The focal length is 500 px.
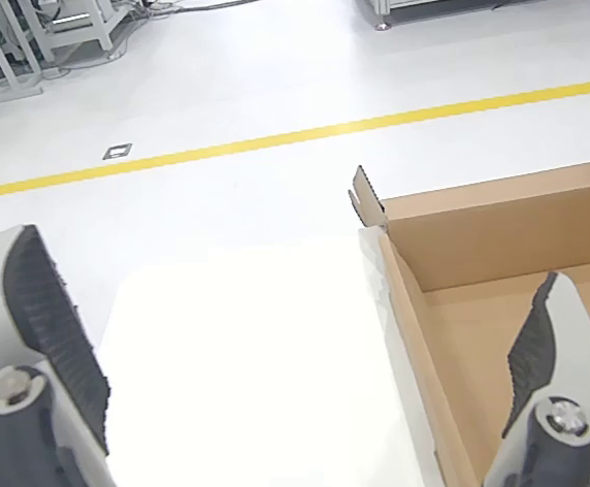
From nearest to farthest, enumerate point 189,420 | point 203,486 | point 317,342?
1. point 203,486
2. point 189,420
3. point 317,342

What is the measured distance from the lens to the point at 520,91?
6.840 feet

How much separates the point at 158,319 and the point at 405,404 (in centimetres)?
22.6

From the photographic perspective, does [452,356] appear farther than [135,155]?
No

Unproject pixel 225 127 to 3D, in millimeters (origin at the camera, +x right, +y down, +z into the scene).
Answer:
(-317, -529, 2259)

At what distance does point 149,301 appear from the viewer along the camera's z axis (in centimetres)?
45.5

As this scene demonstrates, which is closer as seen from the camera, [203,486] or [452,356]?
[203,486]

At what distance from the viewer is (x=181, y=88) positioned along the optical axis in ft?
8.945

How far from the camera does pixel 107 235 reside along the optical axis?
176.8cm

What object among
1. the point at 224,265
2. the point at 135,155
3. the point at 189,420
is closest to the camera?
the point at 189,420

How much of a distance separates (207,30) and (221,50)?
47.7 centimetres

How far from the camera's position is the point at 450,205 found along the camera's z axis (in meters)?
0.592

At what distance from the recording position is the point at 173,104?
2.561m

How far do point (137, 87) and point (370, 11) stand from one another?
1.545m

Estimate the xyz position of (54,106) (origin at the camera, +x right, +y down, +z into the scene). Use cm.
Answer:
(-141.1, -80.1, 285.5)

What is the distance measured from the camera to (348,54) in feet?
8.866

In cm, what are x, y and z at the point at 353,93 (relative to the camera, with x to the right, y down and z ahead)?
(27.3, -70.2, 232.1)

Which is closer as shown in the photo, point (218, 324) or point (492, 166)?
point (218, 324)

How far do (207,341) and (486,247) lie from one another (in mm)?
238

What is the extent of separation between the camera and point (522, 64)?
7.429 ft

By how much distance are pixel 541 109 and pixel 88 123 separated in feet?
7.095

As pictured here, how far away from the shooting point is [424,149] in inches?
73.45

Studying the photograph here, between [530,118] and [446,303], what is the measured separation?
5.874 feet
